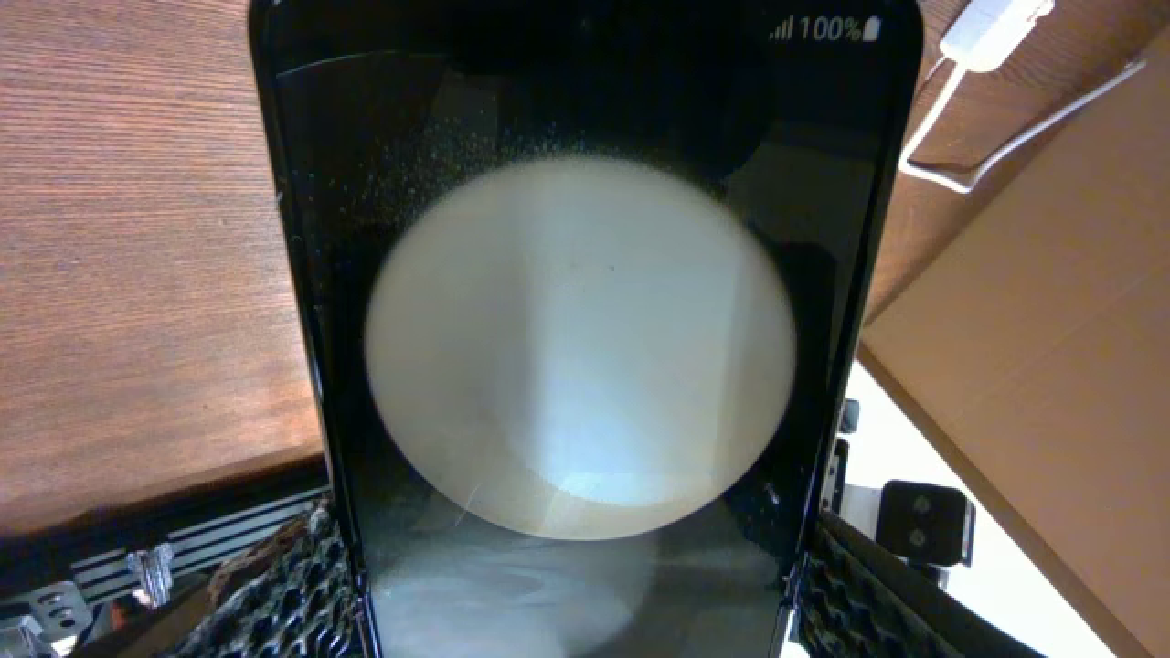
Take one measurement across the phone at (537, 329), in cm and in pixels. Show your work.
True size ≈ 6.8 cm
Edges: (304, 329), (858, 329)
Size in pixels = 858 - 304 = 554 px
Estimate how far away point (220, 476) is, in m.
0.352
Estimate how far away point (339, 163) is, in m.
0.065
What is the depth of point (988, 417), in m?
0.780
